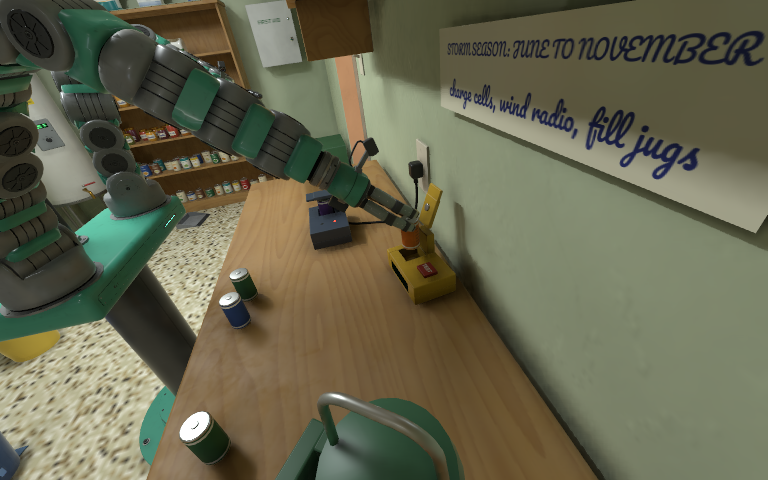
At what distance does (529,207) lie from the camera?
345mm

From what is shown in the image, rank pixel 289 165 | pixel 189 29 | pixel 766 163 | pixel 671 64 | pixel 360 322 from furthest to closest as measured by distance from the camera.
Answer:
pixel 189 29
pixel 360 322
pixel 289 165
pixel 671 64
pixel 766 163

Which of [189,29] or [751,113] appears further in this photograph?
[189,29]

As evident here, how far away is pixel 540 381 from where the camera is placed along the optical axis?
1.335ft

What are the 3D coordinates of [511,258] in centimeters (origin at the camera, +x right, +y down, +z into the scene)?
(16.9, 2.4, 40.8)

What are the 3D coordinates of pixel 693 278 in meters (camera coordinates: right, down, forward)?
(0.196, 0.024, 0.196)

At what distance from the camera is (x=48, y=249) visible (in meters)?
0.66

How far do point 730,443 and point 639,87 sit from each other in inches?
9.11

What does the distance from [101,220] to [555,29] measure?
1.31 metres

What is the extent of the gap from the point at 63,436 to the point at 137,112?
2.71m

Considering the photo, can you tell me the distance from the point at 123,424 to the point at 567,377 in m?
1.77

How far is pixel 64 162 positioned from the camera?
102.18 inches

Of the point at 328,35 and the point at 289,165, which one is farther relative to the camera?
the point at 328,35

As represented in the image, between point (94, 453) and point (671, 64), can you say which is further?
point (94, 453)

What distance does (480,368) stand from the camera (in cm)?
42.0

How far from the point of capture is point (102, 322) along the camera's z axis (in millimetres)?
1904

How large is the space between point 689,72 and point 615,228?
0.12 metres

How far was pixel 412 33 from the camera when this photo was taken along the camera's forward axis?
57.2 centimetres

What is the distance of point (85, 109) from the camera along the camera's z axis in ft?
2.85

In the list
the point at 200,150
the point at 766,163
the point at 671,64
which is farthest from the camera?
the point at 200,150

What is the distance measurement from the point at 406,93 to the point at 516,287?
497 mm

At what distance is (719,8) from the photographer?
0.469 ft

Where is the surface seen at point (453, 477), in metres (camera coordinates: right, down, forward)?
(0.037, 0.127, 0.164)
